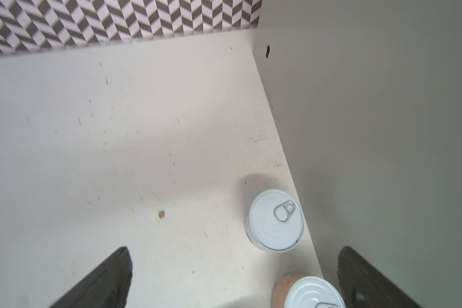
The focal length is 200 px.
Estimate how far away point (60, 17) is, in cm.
44.4
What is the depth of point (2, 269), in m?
0.287
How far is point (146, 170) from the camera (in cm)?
35.5
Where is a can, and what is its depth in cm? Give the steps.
Location: (273, 222)
Endpoints: (249, 209), (302, 234)
Span in pixels = √((302 - 249)² + (234 - 209)²) = 59 px
Real span ≈ 7.5 cm
Depth = focal length × real span / span in pixels = 200 × 7.5 / 59 = 25.4 cm
